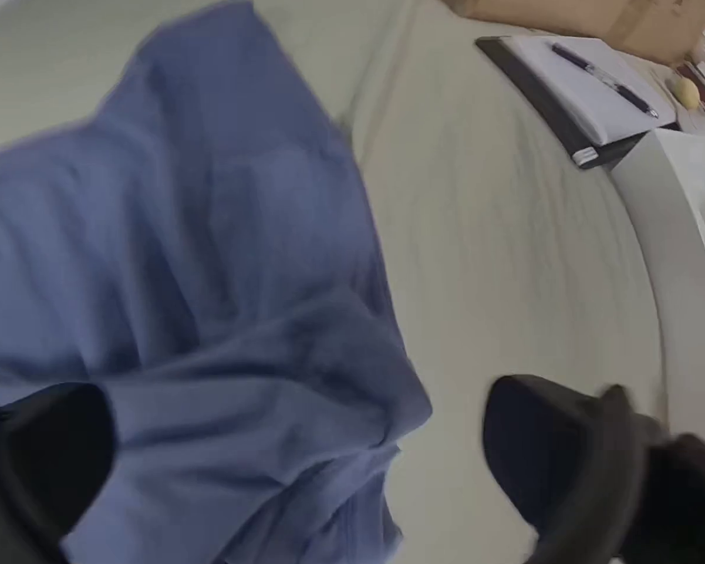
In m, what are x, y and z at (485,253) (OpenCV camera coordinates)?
(0.080, -0.015, 0.194)

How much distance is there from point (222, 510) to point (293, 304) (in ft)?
0.36

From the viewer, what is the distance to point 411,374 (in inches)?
6.43

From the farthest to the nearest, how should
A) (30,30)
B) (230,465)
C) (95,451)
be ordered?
1. (30,30)
2. (230,465)
3. (95,451)

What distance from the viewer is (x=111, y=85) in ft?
0.68

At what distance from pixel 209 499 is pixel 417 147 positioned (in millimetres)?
238

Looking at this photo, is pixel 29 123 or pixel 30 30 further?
pixel 30 30

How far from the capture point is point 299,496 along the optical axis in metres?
0.14

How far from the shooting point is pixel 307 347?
0.16 metres

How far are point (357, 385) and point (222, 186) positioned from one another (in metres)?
0.13

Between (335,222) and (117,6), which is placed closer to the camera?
(335,222)

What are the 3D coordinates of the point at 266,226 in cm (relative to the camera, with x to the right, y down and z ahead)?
(-4.6, -3.0, 17.4)

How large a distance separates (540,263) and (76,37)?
1.746ft

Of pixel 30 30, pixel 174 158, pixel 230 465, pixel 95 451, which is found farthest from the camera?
pixel 30 30

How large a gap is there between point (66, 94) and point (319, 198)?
11.31 inches

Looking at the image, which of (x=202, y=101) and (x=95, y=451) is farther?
(x=202, y=101)

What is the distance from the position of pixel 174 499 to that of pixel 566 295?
247 mm

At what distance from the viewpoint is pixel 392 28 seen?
0.816 feet

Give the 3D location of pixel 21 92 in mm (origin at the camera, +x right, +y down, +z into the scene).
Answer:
(-373, -203, 202)

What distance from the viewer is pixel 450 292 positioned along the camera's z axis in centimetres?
18.5

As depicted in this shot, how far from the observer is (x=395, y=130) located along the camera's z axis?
0.696 ft

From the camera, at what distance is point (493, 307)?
0.18 metres

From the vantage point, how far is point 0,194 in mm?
163
